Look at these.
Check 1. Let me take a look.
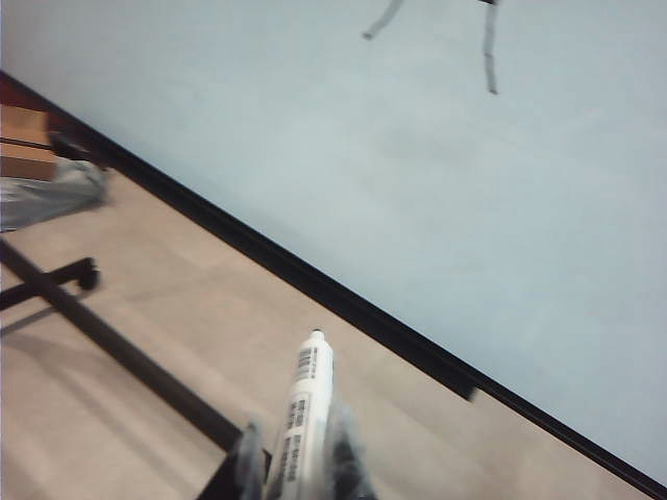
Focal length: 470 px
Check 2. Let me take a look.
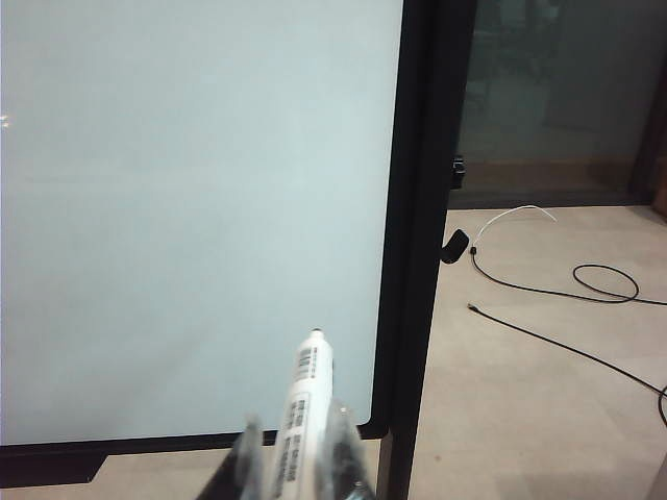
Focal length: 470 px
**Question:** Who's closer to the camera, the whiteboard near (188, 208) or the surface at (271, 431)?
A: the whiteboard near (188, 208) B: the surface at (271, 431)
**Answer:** A

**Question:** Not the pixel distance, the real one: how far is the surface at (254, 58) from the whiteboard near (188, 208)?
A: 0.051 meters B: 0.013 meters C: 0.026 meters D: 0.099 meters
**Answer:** D

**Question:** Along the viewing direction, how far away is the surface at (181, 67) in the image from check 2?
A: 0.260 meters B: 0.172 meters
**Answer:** A

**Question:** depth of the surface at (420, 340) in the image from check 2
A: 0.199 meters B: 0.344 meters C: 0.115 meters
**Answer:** B

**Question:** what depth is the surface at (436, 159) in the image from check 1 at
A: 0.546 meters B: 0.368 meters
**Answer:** B

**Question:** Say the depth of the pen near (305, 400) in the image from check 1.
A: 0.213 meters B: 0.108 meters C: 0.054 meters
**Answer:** B

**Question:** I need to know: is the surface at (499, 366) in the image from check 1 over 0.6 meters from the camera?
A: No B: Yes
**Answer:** A

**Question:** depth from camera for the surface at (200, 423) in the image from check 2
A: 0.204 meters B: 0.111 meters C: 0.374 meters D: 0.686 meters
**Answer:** C

